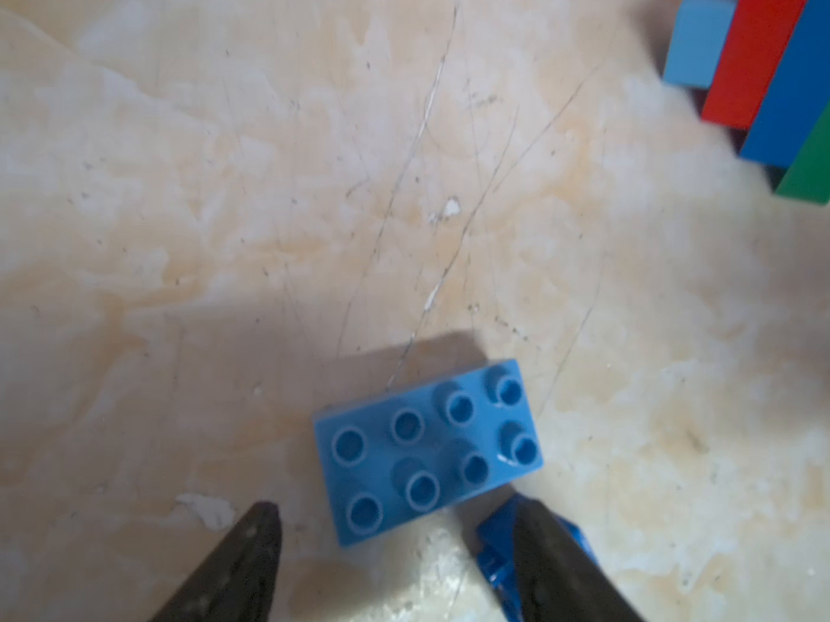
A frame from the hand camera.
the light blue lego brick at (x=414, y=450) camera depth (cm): 11
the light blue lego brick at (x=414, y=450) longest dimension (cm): 6
